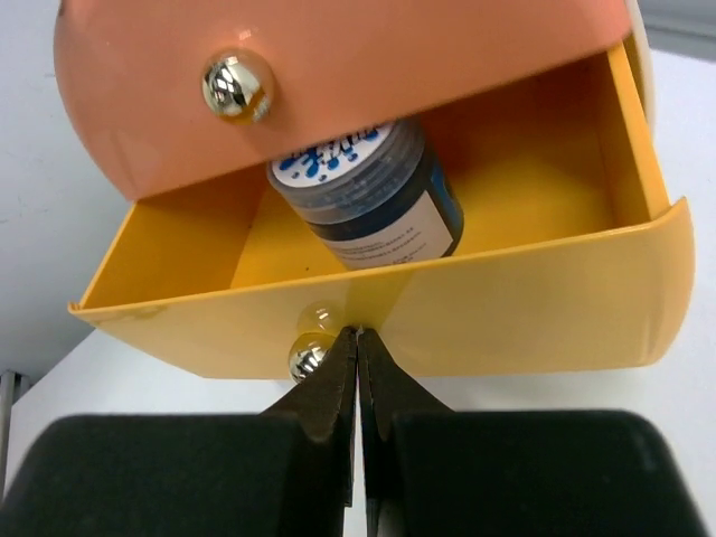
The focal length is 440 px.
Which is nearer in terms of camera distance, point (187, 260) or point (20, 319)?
point (187, 260)

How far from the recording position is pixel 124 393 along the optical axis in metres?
0.423

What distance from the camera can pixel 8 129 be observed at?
0.446 m

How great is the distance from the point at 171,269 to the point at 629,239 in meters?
0.211

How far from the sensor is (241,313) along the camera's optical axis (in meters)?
0.154

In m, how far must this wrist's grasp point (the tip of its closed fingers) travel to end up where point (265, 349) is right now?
0.048

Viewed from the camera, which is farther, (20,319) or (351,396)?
(20,319)

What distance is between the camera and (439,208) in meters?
0.178

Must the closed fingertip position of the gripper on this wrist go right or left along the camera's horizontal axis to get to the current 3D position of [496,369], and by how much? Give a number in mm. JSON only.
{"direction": "right", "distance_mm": 50}

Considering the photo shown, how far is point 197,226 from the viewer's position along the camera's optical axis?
251 mm

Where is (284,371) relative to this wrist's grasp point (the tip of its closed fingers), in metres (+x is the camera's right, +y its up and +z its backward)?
(-0.033, -0.021, -0.044)

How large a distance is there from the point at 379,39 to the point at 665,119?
10.61 inches

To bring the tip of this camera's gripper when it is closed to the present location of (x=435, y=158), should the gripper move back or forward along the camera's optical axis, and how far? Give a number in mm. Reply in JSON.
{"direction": "forward", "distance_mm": 29}

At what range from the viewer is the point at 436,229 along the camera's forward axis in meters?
0.179

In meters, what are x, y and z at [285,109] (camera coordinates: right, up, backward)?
(-0.028, 0.058, -0.154)

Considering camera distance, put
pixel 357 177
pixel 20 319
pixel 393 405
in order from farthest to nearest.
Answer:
pixel 20 319 > pixel 357 177 > pixel 393 405

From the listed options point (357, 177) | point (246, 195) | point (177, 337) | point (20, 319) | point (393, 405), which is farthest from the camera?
point (20, 319)

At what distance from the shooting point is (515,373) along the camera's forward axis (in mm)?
159

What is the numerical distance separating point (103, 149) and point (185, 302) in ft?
0.280

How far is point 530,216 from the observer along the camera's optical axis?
199mm

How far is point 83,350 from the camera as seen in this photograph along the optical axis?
0.500 m

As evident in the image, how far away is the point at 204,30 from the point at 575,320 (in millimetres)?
141

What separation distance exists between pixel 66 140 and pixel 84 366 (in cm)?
24.9

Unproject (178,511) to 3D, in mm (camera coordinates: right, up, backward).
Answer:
(-13, -16, -30)

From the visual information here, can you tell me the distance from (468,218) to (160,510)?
200 mm

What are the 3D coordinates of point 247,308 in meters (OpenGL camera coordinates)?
(-0.040, -0.012, -0.149)

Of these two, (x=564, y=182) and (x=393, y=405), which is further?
(x=564, y=182)
